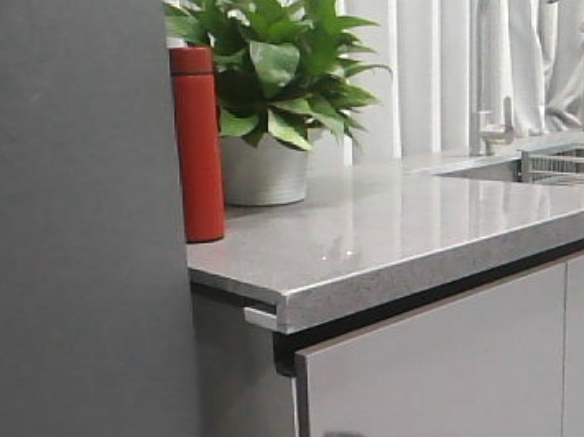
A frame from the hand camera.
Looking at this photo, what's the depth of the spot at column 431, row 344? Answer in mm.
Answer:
about 883 mm
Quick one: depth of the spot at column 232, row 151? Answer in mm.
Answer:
about 1222 mm
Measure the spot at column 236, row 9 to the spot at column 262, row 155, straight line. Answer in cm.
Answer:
about 21.1 cm
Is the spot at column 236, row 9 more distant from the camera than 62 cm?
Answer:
yes
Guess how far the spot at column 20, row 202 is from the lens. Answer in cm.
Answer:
about 54.9 cm
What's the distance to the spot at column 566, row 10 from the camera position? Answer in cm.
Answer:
about 226.1 cm
